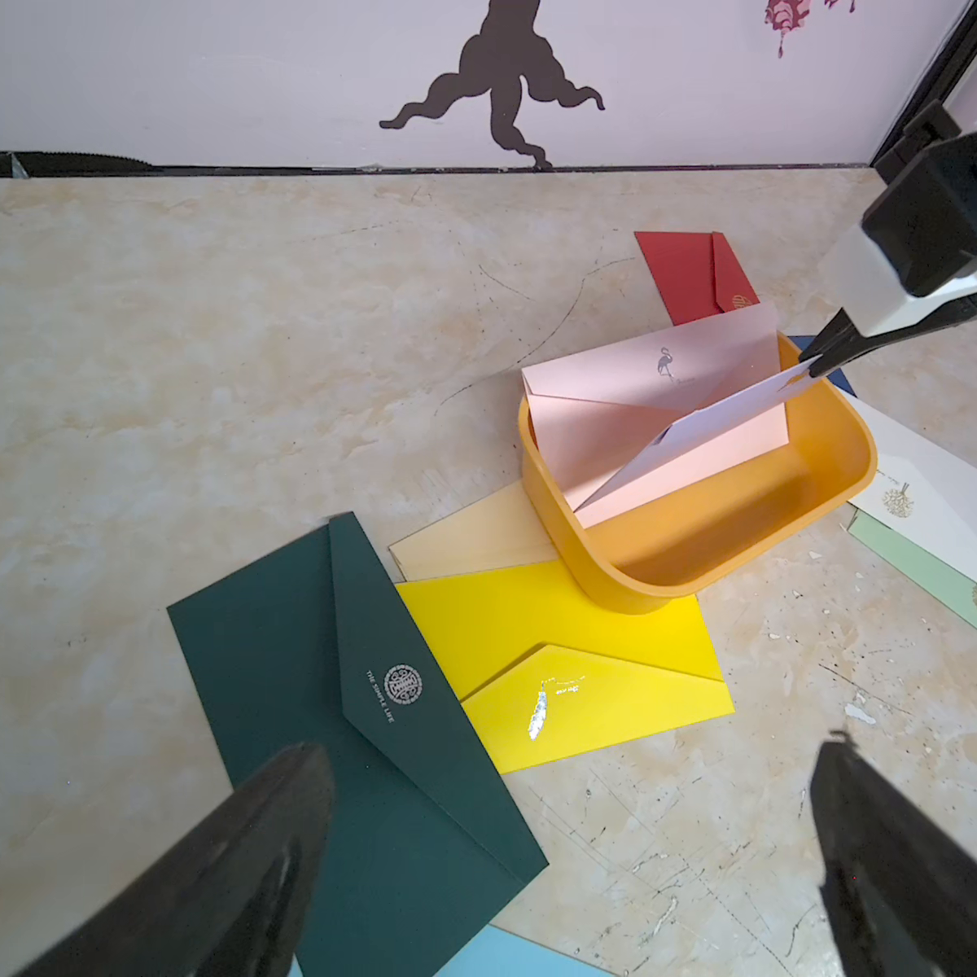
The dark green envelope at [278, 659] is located 264 millimetres from the end effector's fingertips.
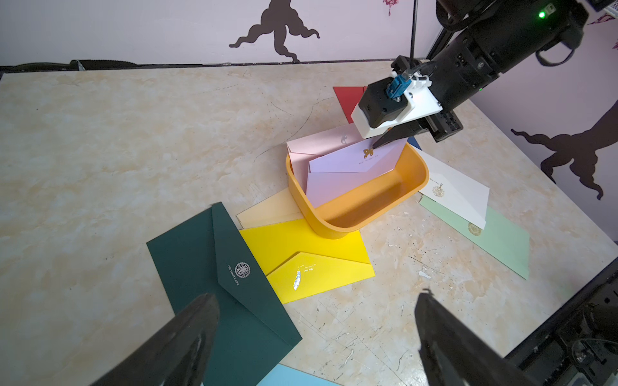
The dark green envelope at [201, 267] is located 258 millimetres from the end effector's fingertips.
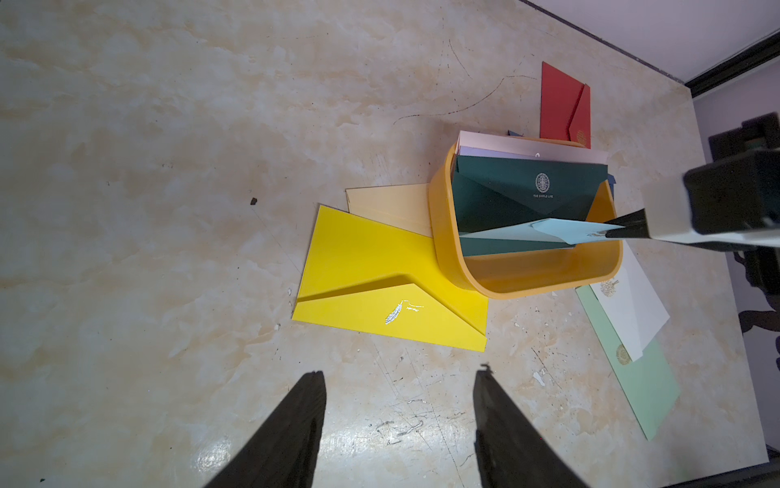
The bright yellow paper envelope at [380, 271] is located 207 millimetres from the end effector's fingertips.
